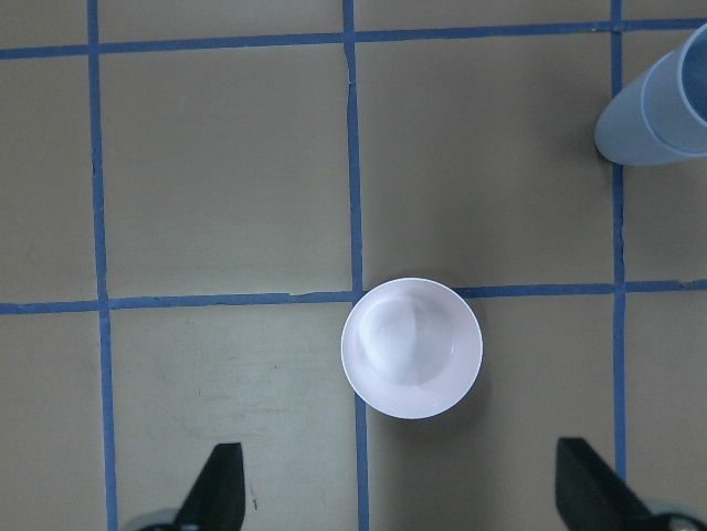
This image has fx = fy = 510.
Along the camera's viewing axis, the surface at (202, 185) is 47.9 cm out.
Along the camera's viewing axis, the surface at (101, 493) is 48.8 cm out.
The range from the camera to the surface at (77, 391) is 48.7 cm.
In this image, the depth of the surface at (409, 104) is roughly 47.2 cm.
